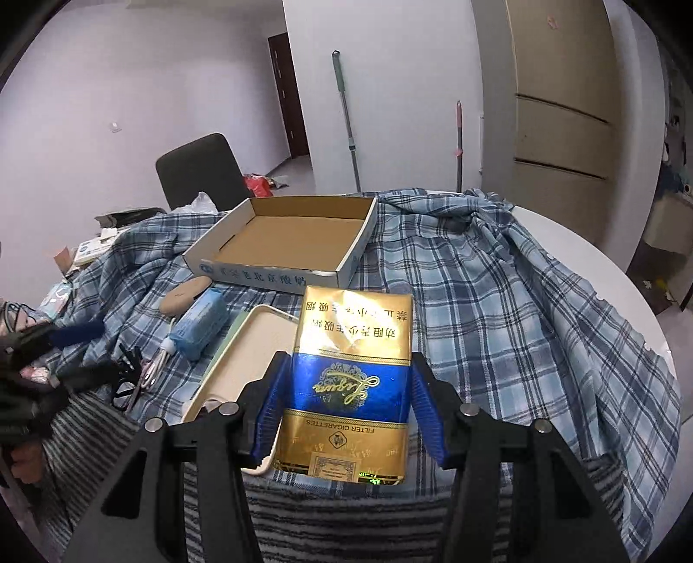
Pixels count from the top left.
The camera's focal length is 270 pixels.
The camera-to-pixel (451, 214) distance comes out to 34 cm.
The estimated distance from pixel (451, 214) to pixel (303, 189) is 260 cm.
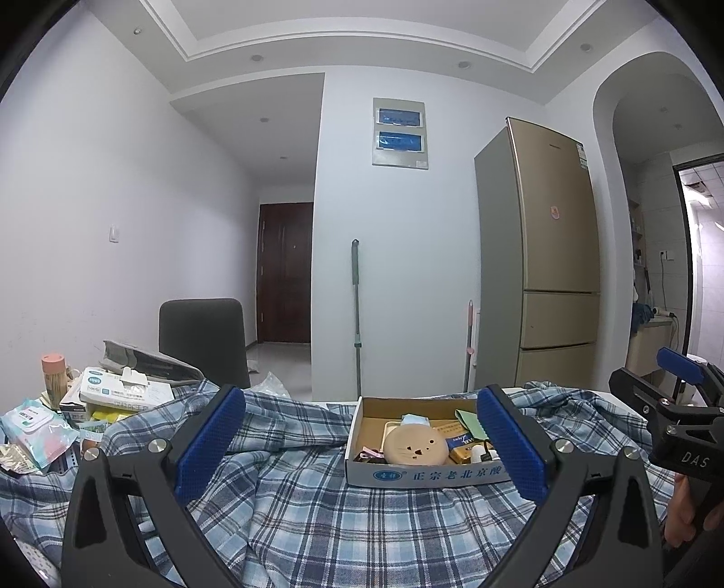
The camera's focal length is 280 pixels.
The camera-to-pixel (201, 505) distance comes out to 19 cm.
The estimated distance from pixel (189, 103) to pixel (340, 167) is 151 cm.
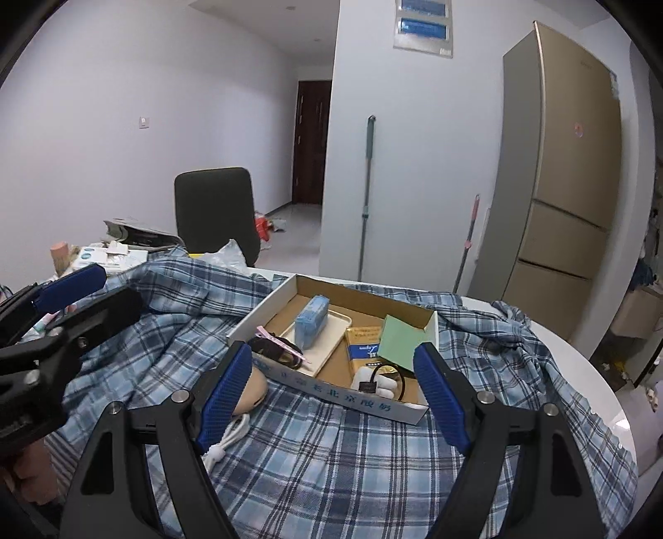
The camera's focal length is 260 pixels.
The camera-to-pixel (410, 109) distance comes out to 106 cm.
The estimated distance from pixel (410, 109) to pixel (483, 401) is 139 cm.
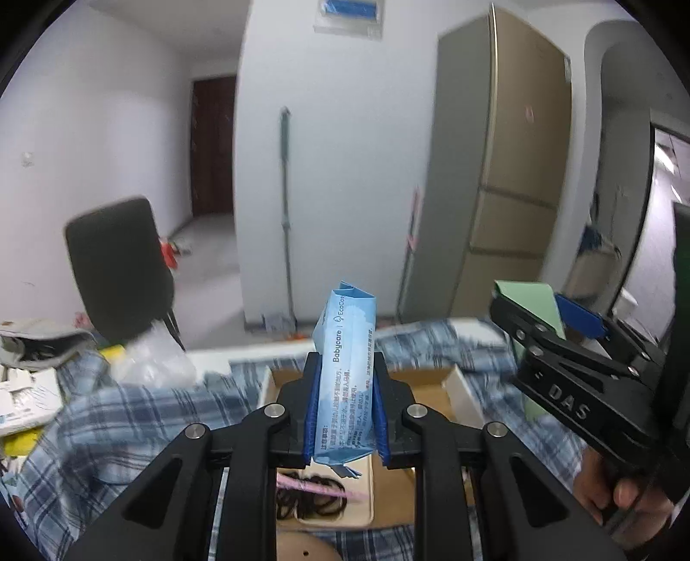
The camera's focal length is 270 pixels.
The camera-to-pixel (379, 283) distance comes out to 149 cm.
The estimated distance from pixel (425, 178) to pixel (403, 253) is 43 cm.
